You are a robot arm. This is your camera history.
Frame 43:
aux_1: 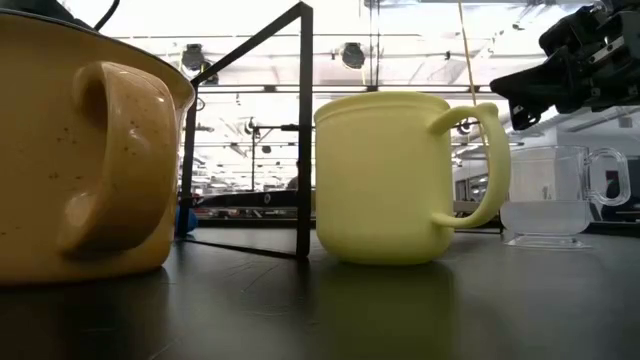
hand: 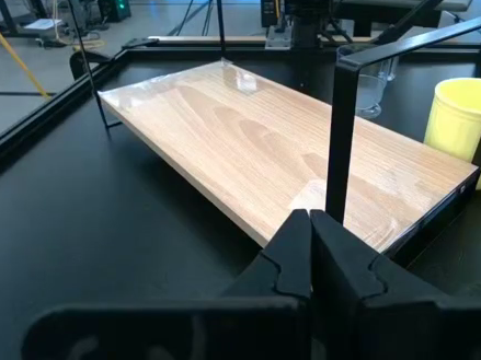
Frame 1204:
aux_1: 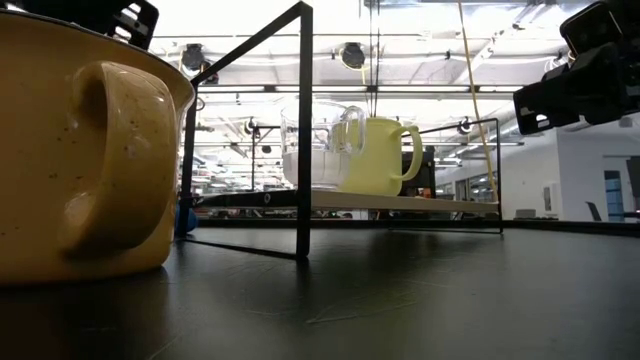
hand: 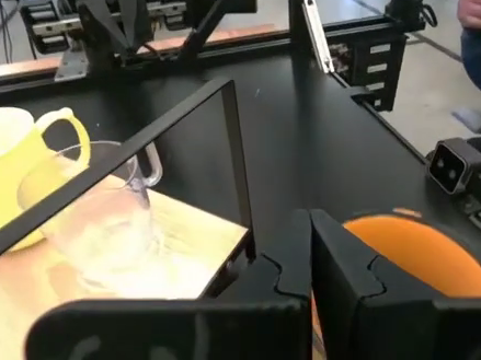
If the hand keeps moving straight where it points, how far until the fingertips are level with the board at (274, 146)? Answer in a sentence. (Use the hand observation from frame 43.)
The forward distance from the fingertips along the approach axis to the board at (274, 146) is 24.4 centimetres.

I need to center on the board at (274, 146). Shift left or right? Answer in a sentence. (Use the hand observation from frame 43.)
To bring the tool in line with the board at (274, 146), nudge it left.

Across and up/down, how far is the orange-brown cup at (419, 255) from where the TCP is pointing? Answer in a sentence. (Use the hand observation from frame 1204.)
You point straight at the orange-brown cup at (419, 255) after moving 7.9 centimetres right and 7.4 centimetres down.

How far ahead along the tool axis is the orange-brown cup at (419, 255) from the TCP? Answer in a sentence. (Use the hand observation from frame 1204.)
The gripper's remaining advance to be level with the orange-brown cup at (419, 255) is 9.4 centimetres.

